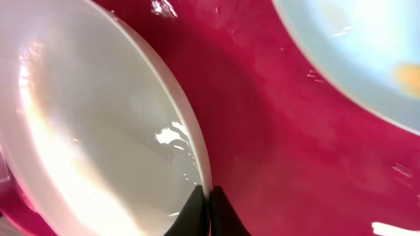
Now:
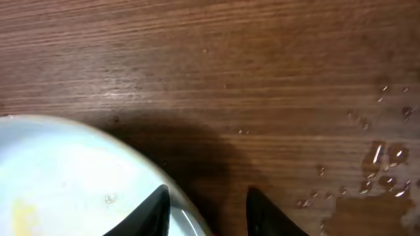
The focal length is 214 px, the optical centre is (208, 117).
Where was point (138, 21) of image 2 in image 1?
out of view
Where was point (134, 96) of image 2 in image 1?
out of view
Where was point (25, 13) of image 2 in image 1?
out of view
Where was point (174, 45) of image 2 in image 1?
out of view
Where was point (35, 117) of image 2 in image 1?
out of view
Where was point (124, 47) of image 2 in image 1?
out of view
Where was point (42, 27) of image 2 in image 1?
out of view
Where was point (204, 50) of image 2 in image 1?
out of view
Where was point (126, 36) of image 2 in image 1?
out of view
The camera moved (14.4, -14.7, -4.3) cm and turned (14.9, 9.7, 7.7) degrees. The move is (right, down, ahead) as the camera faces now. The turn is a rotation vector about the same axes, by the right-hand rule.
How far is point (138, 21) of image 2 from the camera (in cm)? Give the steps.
In image 1: out of view, so can't triangulate
Depth ≈ 11.9 cm
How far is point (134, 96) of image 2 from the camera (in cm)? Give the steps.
In image 1: out of view, so can't triangulate
Depth ≈ 12.2 cm
